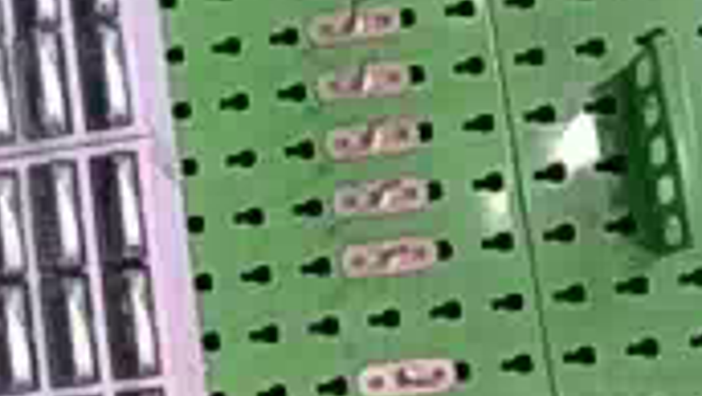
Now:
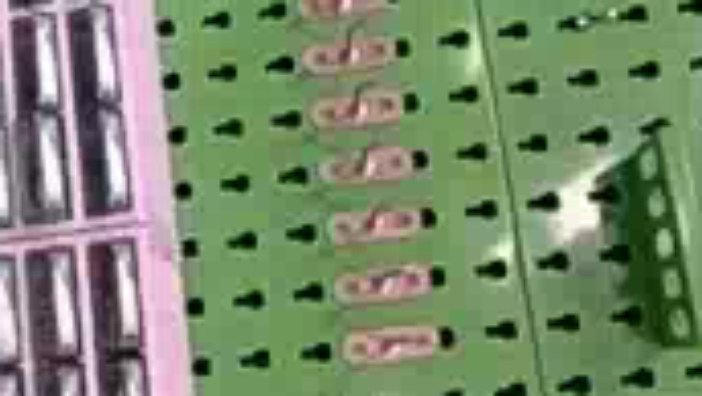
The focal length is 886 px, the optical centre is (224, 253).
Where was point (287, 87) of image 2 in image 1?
[284, 5]
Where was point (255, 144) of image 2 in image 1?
[253, 63]
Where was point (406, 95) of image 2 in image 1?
[402, 11]
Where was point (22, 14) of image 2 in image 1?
out of view
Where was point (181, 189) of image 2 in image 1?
[180, 109]
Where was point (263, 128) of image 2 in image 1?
[261, 46]
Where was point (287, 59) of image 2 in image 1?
out of view
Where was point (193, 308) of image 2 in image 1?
[194, 225]
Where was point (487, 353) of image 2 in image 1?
[484, 264]
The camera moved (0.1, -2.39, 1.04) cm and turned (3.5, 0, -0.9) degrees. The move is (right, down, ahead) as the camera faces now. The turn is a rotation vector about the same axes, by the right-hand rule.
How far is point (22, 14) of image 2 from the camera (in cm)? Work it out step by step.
Match in image 1: out of view, so can't triangulate
Depth by eye ≈ 63.0 cm
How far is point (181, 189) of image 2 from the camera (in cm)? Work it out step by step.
Match in image 1: (180, 109)
Lens distortion: small
Corrected for the turn = (180, 109) rotated by (-3.5, 0, 0.9) degrees = (182, 163)
Shift in y = 163 - 189 = -26 px
Pixels from centre = 163 - 253 = -90 px
Depth = (focal length · move down - pixels from centre · move ahead) / shift = (886 · (-2.39) - (-90) · 1.04) / (-26) = (-2117.54 - (-93.6)) / (-26) = -2023.94 / (-26) = 77.8 cm
